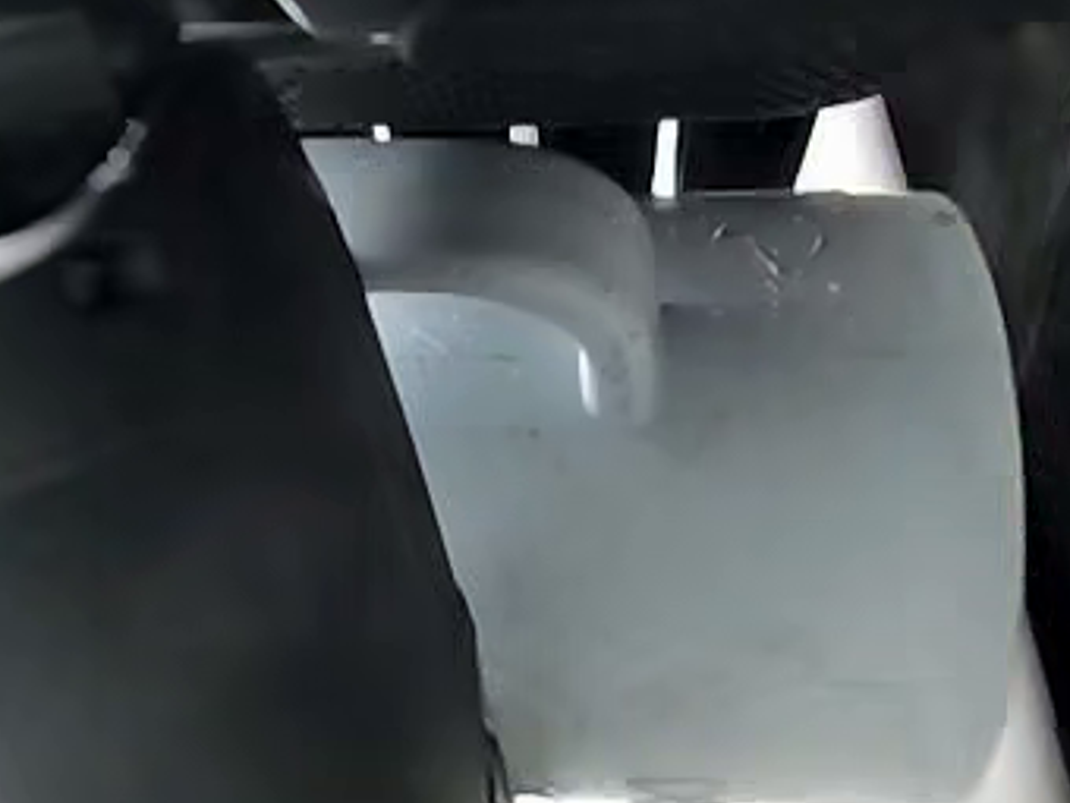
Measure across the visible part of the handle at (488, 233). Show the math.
Real size ≈ 3.1 cm
Edges: (376, 173), (658, 326)
Size in pixels = √((658 - 376)² + (326 - 173)²) = 321 px
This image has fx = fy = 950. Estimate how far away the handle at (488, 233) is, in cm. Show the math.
Distance from the camera = focal length × real size / size in pixels = 950 × 3.1 / 321 = 9.2 cm
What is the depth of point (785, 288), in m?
0.11
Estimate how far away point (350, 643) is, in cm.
6.2
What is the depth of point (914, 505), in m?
0.10
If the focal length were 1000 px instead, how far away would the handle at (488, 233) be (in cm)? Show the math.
Distance from the camera = focal length × real size / size in pixels = 1000 × 3.1 / 321 = 9.7 cm
